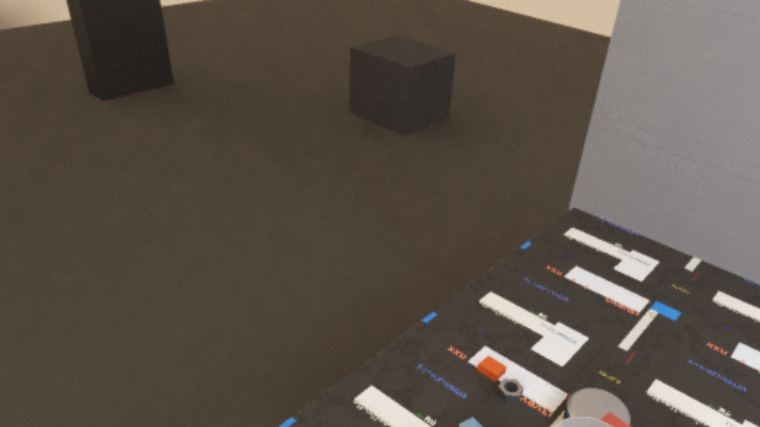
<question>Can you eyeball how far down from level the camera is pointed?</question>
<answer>31°</answer>
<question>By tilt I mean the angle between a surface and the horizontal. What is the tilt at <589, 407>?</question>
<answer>0°</answer>
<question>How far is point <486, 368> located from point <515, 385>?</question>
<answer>2.0 inches</answer>
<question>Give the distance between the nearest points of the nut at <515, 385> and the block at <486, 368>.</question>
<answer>0.5 inches</answer>
